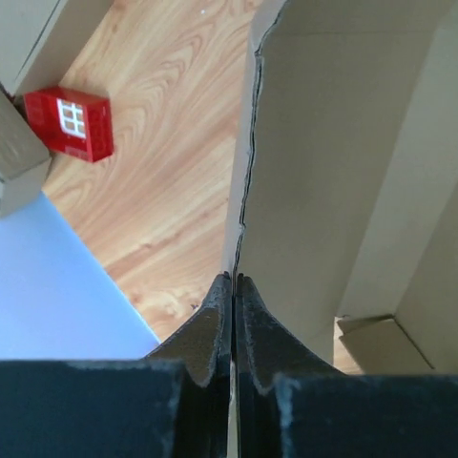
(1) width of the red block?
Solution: 7.1 cm
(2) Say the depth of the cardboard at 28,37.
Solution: 37.3 cm
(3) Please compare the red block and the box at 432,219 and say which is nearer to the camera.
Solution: The box
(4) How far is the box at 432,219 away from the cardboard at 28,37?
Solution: 39.0 cm
